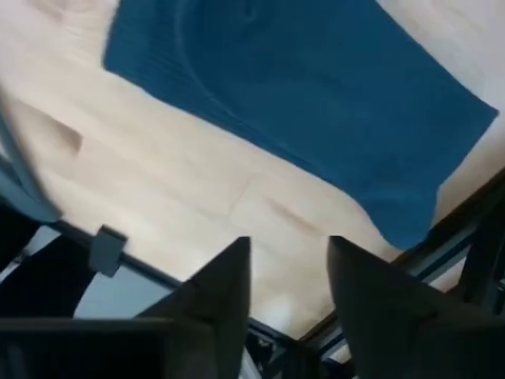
**Question:** Straight-line distance, gripper fingertips to the cloth located at (306, 95) (cm)?
**Answer:** 12.2

